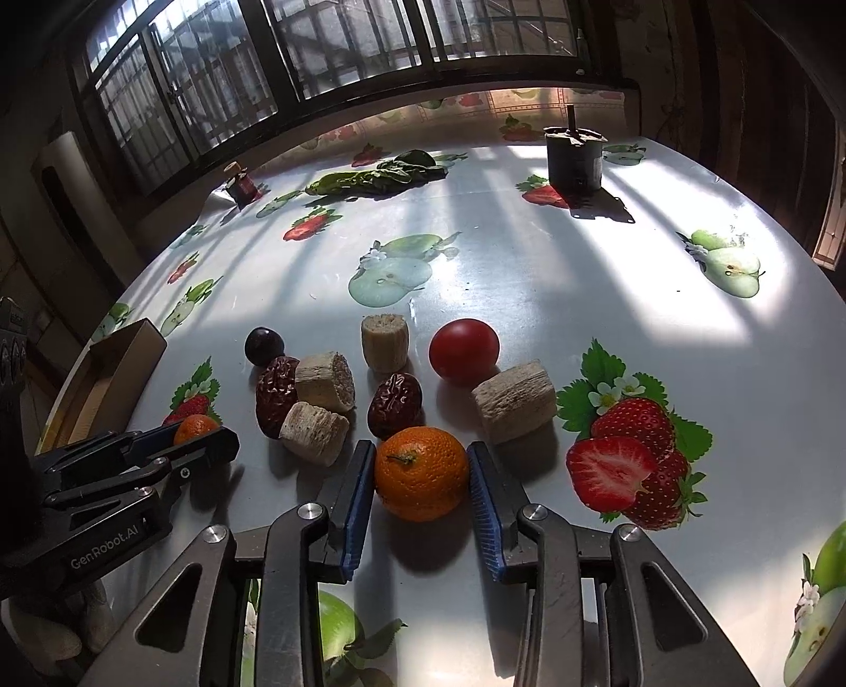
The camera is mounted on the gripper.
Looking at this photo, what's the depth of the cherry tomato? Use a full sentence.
The estimated depth of the cherry tomato from the camera is 136mm.
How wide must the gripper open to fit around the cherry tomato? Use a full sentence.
The span of the cherry tomato from edge to edge is 30mm.
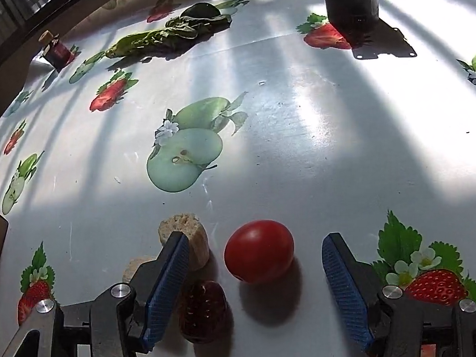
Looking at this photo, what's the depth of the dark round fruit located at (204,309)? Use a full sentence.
The estimated depth of the dark round fruit located at (204,309) from the camera is 108mm.
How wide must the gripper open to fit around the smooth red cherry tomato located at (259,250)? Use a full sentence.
The span of the smooth red cherry tomato located at (259,250) from edge to edge is 30mm.
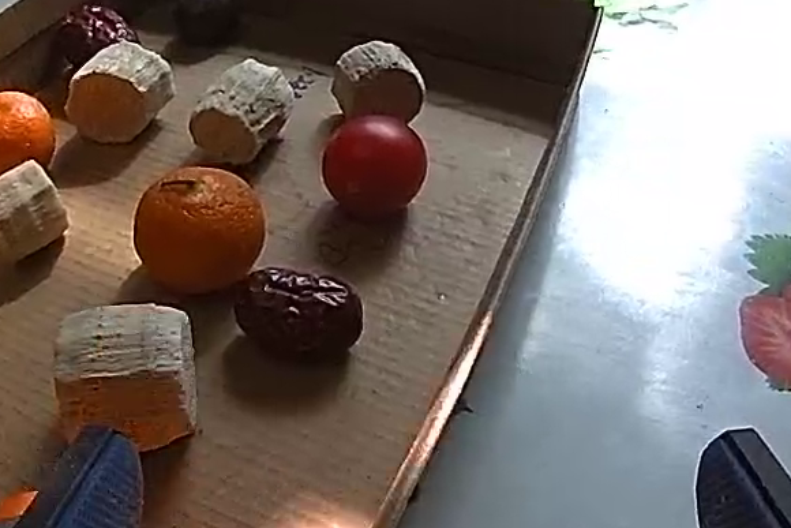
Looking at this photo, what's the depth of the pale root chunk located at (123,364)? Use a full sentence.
The estimated depth of the pale root chunk located at (123,364) from the camera is 167mm.
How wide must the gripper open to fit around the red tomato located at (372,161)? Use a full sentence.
The span of the red tomato located at (372,161) from edge to edge is 30mm.
